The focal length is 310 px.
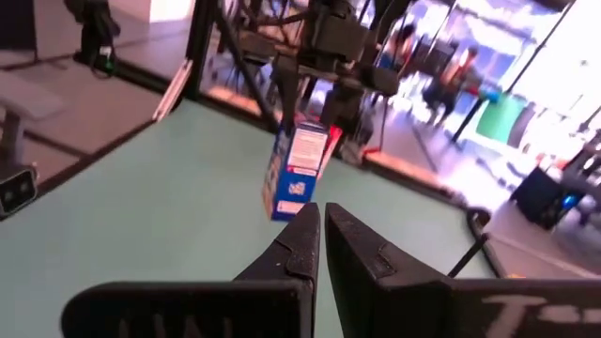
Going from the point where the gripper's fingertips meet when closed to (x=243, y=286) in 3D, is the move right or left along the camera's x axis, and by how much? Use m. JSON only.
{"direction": "left", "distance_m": 0.017}

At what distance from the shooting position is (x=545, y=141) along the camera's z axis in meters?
3.755

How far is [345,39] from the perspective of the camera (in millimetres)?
324

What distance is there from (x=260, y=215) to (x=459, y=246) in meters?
0.425

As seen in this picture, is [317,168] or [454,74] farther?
[454,74]

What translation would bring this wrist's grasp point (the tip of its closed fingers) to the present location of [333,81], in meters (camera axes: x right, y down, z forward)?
(0.031, -0.119, 0.249)

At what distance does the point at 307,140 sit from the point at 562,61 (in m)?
4.716

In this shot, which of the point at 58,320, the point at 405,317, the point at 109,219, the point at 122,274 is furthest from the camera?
the point at 109,219

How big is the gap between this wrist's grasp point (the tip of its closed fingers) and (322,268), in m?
0.367

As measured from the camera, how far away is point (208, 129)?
0.666 meters

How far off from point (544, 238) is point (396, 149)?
1.543 metres

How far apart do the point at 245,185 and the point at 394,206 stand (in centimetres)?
33.5

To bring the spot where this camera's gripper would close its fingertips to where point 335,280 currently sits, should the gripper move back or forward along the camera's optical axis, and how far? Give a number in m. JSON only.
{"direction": "back", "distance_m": 0.022}

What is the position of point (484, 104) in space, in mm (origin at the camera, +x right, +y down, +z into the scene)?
(2353, -801, 3863)

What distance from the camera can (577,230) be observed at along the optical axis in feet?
10.539

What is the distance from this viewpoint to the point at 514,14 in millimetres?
3538

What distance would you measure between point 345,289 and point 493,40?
14.931ft

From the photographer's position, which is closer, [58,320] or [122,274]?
[58,320]

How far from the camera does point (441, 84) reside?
3.851 metres

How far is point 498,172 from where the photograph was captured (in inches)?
145.74

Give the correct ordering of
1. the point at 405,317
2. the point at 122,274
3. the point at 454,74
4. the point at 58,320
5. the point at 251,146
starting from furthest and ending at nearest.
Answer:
1. the point at 454,74
2. the point at 251,146
3. the point at 122,274
4. the point at 58,320
5. the point at 405,317

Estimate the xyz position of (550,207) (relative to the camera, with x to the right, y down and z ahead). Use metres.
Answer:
(2.402, 0.372, 2.894)

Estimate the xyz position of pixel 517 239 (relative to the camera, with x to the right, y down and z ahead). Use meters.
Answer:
(1.849, 0.605, 2.563)

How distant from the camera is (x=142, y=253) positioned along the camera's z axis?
1.208ft

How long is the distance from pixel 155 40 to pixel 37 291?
3.707 metres

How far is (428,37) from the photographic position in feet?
12.059
